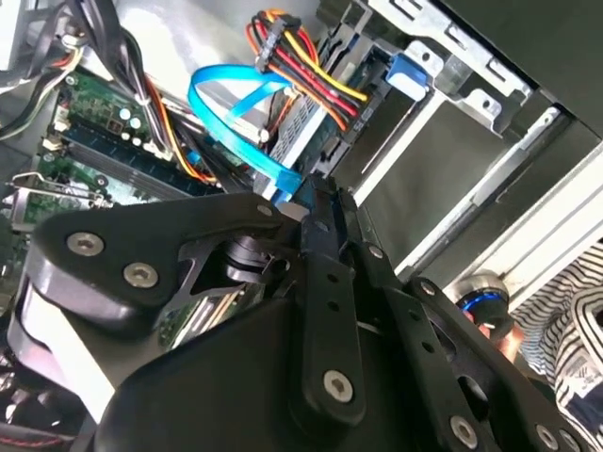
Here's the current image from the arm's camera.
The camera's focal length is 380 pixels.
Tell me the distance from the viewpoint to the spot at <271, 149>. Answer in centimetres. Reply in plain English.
Looks like 23.6 centimeters.
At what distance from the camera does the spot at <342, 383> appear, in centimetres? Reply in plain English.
Somewhere near 6.5 centimeters.
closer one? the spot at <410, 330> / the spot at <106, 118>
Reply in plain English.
The spot at <410, 330> is closer.
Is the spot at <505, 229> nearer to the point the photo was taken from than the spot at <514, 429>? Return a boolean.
False
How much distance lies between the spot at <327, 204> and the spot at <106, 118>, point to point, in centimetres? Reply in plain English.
It's about 24.0 centimeters.
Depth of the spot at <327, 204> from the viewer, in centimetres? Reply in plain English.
Its depth is about 13.5 centimeters.
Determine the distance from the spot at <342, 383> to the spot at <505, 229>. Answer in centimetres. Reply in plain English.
About 14.9 centimeters, straight-line.
